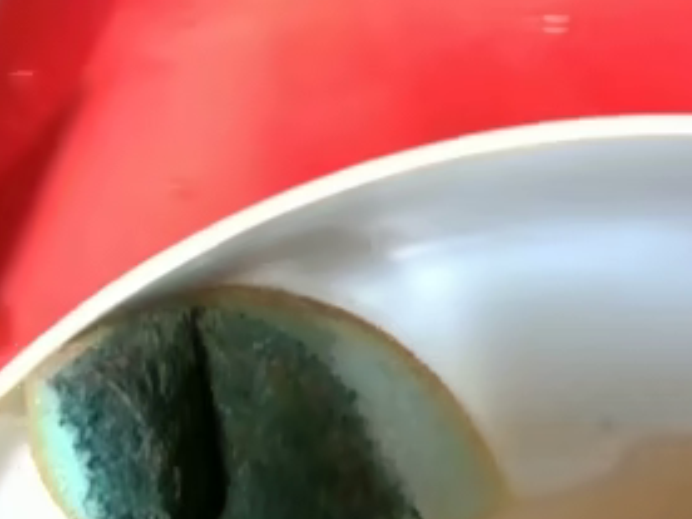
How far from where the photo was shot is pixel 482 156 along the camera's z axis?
9.1cm

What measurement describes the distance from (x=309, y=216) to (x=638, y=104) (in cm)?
4.4

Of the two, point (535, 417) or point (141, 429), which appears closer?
point (141, 429)

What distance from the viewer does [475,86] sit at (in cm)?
10.1

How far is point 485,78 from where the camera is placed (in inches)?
3.99

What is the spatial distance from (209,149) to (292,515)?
1.79 inches

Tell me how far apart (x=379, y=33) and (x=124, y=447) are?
0.057 m

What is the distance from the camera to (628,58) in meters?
0.104

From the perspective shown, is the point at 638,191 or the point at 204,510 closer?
the point at 204,510

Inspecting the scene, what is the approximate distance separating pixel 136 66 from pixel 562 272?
2.15 inches

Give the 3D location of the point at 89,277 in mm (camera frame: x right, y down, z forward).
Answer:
(-32, 2, 97)

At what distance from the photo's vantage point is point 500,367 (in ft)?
0.322

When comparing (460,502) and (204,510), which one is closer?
(204,510)

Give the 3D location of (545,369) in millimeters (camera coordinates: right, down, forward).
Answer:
(23, 13, 99)

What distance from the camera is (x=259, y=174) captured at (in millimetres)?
99

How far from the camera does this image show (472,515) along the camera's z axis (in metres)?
0.101

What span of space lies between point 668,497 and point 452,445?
0.097 ft

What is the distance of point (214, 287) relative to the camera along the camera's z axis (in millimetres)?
87

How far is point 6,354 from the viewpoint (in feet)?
0.315

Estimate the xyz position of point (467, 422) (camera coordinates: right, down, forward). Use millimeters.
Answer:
(14, 19, 99)
